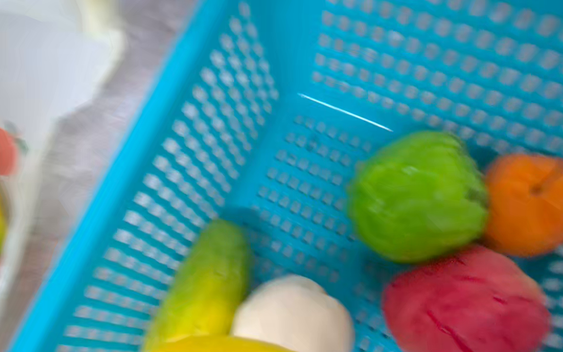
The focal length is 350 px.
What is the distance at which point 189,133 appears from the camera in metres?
0.198

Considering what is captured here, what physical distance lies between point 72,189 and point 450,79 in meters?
0.285

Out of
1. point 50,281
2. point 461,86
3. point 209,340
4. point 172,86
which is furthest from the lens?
point 461,86

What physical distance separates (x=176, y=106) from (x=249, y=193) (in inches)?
3.97

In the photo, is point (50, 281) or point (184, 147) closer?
point (50, 281)

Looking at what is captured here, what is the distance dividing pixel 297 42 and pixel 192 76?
92mm

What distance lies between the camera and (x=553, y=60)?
0.688 ft

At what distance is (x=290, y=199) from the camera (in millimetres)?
266

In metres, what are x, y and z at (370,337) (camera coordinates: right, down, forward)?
(0.058, 0.100, 0.230)

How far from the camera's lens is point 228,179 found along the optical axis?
248 mm

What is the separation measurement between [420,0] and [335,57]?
0.058 meters

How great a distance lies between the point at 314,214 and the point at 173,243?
0.106 meters

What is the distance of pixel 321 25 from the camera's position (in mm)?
245

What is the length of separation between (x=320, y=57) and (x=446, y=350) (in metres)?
0.184

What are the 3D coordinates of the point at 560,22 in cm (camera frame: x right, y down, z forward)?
(12.3, -6.1, 19.7)

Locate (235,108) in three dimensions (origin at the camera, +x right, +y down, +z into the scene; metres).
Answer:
(-0.031, -0.038, 0.231)

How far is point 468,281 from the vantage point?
0.589ft

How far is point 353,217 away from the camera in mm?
221

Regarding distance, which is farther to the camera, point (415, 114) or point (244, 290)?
point (415, 114)

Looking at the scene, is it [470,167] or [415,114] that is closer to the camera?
[470,167]

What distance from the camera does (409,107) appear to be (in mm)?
262

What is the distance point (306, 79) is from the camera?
0.917 ft

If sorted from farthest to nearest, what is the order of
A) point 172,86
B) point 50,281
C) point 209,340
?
point 172,86
point 50,281
point 209,340
